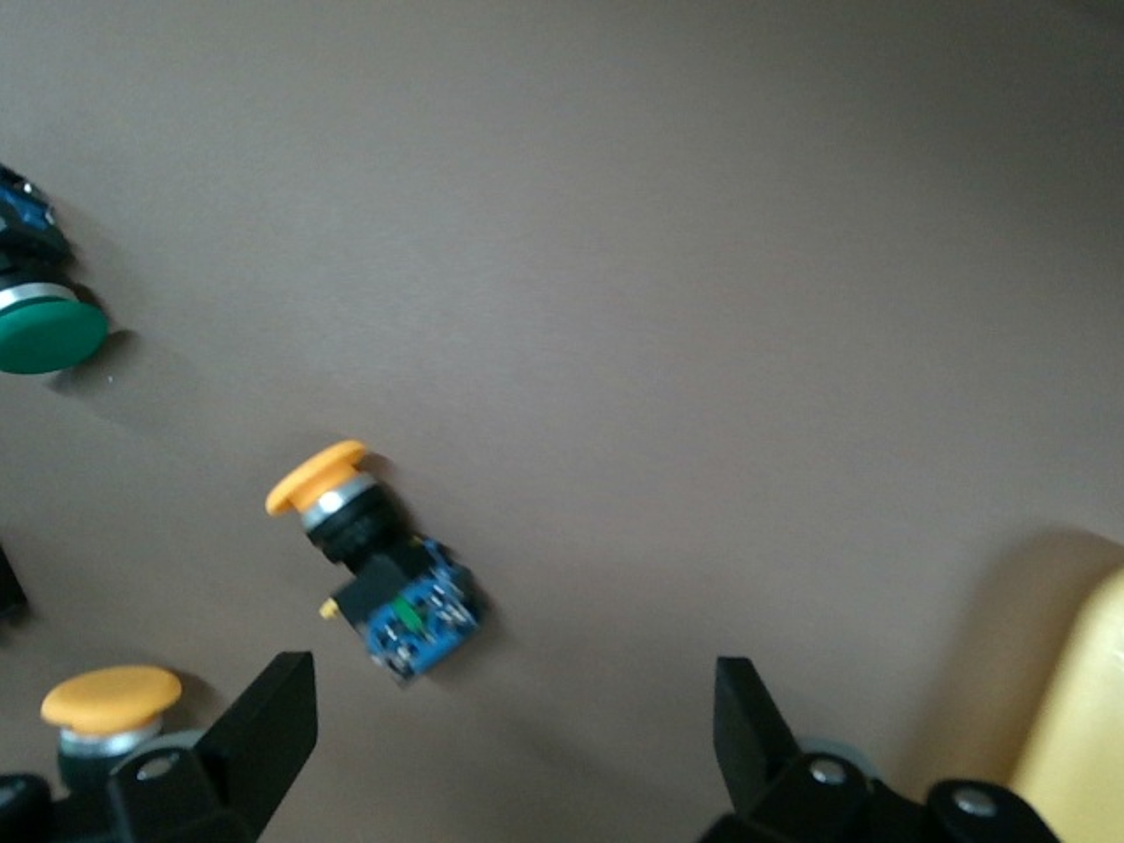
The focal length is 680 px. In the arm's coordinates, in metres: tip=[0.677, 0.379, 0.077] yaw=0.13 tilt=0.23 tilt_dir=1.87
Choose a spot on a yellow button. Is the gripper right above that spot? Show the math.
Yellow button: pixel (111, 701)
Spot straight below the gripper: (544, 613)
Offset right in the picture: about -0.138 m
Offset up in the picture: about -0.022 m
Picture right, in the arm's axes = (cos(yaw), sin(yaw)) = (cos(0.13), sin(0.13)) = (0.992, 0.130)
Picture up, in the arm's axes = (-sin(yaw), cos(yaw)) = (-0.130, 0.992)
Move = offset right * picture right + offset up * picture up = -0.138 * (0.992, 0.130) + (-0.022) * (-0.130, 0.992) = (-0.134, -0.040) m
New position = tip + move = (0.677, 0.379) + (-0.134, -0.040) = (0.543, 0.339) m
Length of the move = sqrt((-0.134)^2 + (-0.040)^2) = 0.140 m
Lined up (within 0.02 m)? 0.140 >= 0.02, so no
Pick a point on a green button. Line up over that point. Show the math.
Green button: pixel (48, 334)
Spot straight below the gripper: (544, 613)
Offset right in the picture: about -0.168 m
Offset up in the picture: about 0.100 m
Picture right, in the arm's axes = (cos(yaw), sin(yaw)) = (cos(0.13), sin(0.13)) = (0.992, 0.130)
Picture up, in the arm's axes = (-sin(yaw), cos(yaw)) = (-0.130, 0.992)
Move = offset right * picture right + offset up * picture up = -0.168 * (0.992, 0.130) + 0.100 * (-0.130, 0.992) = (-0.180, 0.077) m
New position = tip + move = (0.677, 0.379) + (-0.180, 0.077) = (0.497, 0.456) m
Length of the move = sqrt((-0.180)^2 + 0.077^2) = 0.196 m
Already lined up (within 0.02 m)? 0.196 >= 0.02, so no
